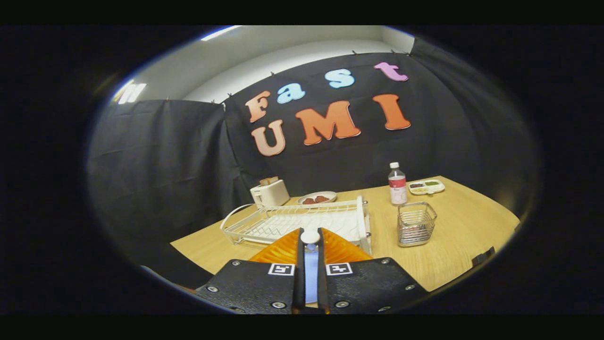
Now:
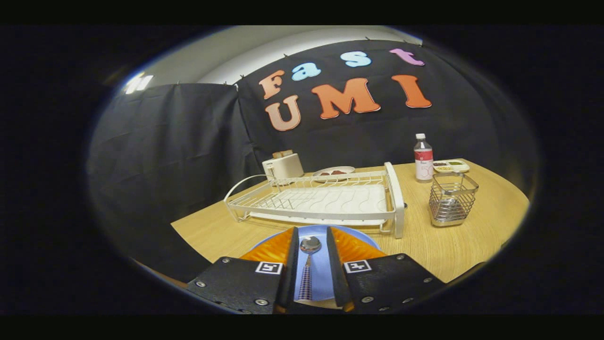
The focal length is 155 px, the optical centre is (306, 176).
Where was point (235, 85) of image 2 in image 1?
[222, 104]
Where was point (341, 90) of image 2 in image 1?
[324, 115]
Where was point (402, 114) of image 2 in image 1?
[381, 138]
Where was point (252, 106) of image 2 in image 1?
[238, 129]
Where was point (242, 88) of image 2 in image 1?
[229, 108]
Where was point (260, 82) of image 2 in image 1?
[247, 103]
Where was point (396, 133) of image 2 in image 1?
[375, 157]
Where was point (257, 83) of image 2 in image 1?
[244, 104]
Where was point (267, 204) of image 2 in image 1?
[258, 230]
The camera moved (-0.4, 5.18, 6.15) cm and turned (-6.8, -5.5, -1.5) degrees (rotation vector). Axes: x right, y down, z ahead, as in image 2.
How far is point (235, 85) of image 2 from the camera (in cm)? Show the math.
Match in image 1: (222, 104)
Lens distortion: too large to triangulate
Depth by eye ≈ 114.3 cm
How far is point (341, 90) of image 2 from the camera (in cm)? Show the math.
Match in image 1: (324, 115)
Lens distortion: too large to triangulate
Depth by eye ≈ 77.4 cm
